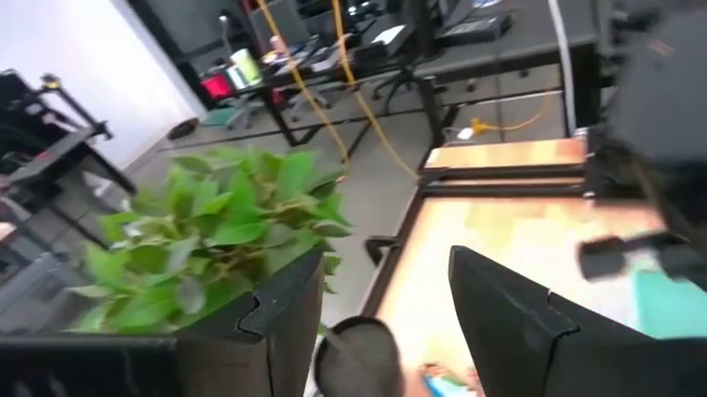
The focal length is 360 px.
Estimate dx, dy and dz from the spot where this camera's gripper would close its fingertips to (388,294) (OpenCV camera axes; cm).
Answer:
(4.8, 15.3, 55.3)

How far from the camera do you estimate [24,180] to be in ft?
8.742

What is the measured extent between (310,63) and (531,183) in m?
1.994

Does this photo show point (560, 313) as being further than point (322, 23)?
No

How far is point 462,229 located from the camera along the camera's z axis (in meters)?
0.708

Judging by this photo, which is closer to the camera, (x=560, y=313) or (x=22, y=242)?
(x=560, y=313)

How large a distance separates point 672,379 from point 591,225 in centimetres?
66.6

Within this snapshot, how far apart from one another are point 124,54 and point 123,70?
0.218m

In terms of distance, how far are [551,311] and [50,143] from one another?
3.745 m

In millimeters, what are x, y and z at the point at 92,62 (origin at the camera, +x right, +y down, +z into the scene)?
(-3425, -1814, 4569)

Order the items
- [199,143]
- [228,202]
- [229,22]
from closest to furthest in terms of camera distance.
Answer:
[228,202]
[229,22]
[199,143]

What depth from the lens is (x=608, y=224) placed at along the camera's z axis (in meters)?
0.588

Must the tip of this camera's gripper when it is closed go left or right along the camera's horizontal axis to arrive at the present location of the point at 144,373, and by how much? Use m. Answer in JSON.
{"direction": "left", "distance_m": 0.032}

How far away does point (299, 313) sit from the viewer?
0.068m

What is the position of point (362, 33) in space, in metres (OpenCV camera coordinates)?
(0.042, -1.188, 2.503)

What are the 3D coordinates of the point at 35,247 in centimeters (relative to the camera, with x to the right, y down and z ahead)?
(-244.1, 34.6, 268.5)

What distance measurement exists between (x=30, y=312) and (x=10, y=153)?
1.316m

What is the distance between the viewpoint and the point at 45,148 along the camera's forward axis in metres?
2.809

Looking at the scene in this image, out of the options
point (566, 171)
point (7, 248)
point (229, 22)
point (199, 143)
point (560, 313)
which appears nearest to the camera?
point (560, 313)

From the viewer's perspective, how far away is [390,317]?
2.053 ft

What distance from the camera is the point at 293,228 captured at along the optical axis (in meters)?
0.248

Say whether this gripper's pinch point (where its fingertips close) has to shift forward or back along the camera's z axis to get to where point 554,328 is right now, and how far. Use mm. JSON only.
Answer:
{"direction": "back", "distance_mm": 49}

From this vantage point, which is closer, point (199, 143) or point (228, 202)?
point (228, 202)

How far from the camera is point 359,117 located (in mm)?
3838

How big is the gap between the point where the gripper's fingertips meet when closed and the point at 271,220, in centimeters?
16.4

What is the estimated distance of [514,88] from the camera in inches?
114.64

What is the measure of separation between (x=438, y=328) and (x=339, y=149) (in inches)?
117.44
